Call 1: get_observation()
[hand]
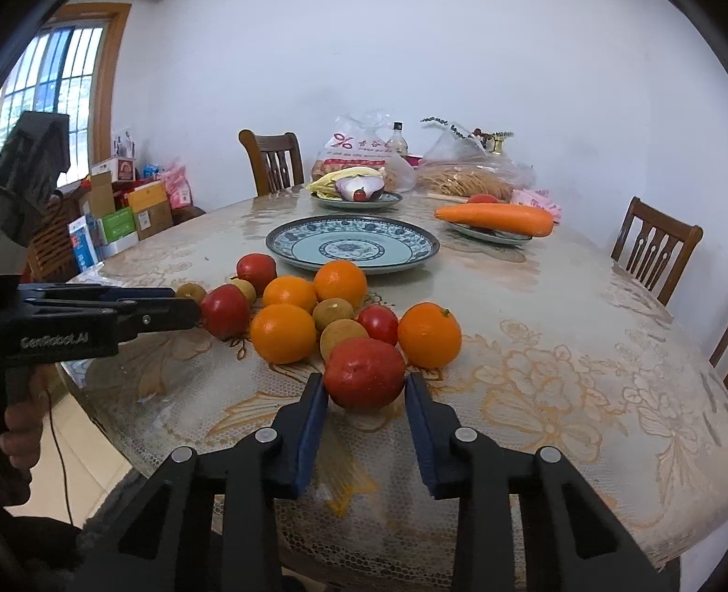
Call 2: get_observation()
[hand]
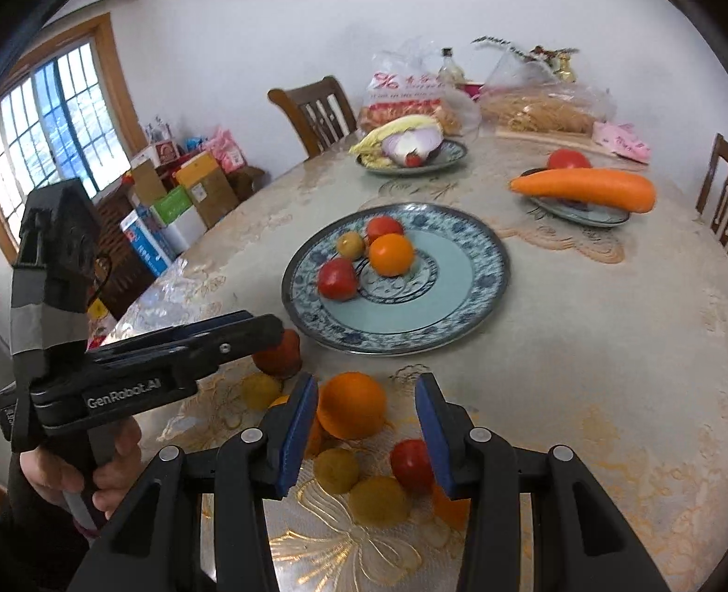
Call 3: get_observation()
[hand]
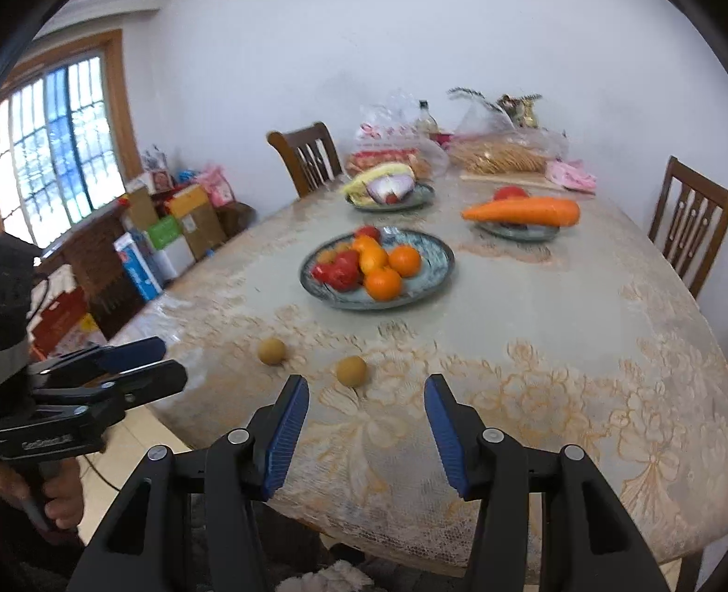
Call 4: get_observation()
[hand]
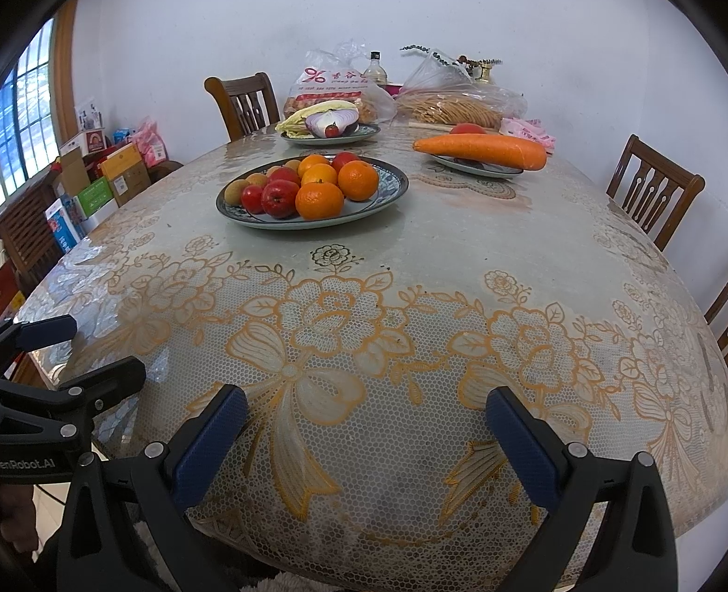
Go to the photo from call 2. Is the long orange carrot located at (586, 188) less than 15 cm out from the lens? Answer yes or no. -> No.
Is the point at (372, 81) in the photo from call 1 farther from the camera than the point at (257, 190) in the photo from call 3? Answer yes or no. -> No.
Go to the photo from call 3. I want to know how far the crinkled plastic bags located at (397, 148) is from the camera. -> 66.5 cm.
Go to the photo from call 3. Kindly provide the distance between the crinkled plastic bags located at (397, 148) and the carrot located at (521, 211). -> 43.3 cm.
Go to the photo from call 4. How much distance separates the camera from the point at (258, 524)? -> 7.4 cm.
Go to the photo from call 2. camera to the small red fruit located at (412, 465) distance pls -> 10.7 cm.
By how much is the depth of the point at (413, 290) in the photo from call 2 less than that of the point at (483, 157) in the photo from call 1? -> 50.0 cm.
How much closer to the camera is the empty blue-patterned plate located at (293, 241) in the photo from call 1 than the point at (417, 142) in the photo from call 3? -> 35.1 cm.
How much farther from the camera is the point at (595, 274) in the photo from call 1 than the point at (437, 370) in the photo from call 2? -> 15.7 cm.
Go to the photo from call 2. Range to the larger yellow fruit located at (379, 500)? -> 9.7 cm.
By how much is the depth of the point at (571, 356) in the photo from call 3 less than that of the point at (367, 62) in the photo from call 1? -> 81.7 cm.
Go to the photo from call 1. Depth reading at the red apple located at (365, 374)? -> 10.4 cm.
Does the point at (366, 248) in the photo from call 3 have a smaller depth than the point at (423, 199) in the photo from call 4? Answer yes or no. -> No.
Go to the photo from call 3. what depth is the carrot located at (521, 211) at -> 34.6 cm.
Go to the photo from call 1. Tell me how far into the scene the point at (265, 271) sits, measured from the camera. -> 20.1 cm.
